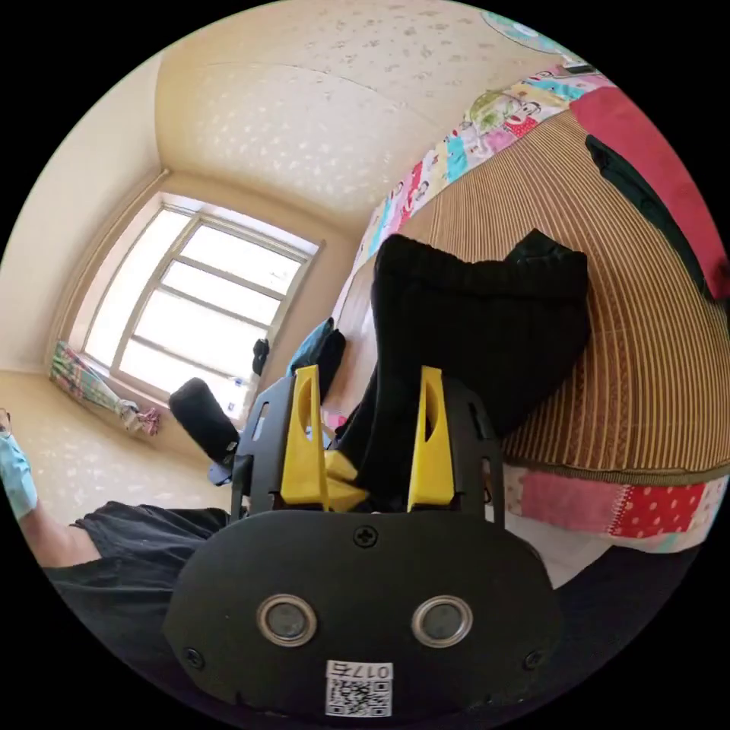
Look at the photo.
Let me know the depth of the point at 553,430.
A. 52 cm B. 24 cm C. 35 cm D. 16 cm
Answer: D
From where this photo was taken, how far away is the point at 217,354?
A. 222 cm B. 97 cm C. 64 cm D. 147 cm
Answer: D
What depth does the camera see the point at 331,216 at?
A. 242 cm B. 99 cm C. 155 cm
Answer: C
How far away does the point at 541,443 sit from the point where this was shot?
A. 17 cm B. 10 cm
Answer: A
